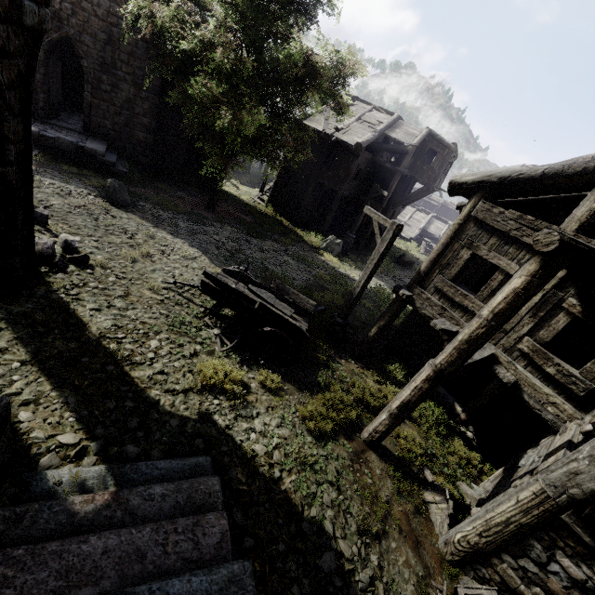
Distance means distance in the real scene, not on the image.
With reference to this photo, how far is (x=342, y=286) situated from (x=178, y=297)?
26.4 feet

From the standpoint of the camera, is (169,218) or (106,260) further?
(169,218)

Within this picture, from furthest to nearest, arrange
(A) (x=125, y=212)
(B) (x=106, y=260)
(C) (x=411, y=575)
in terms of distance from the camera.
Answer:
(A) (x=125, y=212) → (B) (x=106, y=260) → (C) (x=411, y=575)

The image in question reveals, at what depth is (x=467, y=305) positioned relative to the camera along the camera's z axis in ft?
24.6

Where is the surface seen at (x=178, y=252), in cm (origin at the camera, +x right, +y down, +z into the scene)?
(-426, -161, 1062)

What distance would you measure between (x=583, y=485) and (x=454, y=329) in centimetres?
412

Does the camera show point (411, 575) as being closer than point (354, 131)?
Yes

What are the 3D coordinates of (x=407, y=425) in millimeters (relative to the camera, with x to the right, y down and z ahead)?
(3023, 3508, 8164)

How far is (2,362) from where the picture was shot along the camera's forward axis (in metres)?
4.63

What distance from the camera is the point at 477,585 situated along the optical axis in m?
4.90

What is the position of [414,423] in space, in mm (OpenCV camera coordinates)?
(3291, 3553, 8391)

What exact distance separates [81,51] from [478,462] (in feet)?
75.5

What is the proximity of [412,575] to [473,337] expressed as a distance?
3938 mm

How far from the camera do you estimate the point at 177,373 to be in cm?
600

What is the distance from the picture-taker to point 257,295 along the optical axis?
874 centimetres

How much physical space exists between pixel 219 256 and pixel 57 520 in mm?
9917

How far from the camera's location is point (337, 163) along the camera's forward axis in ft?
94.4

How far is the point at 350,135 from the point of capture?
19.9m

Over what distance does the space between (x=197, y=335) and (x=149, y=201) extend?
10115mm

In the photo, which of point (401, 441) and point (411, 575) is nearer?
point (411, 575)

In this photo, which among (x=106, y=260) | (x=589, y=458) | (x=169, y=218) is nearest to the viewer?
(x=589, y=458)

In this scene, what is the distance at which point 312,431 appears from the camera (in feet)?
20.3

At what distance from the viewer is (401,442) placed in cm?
720
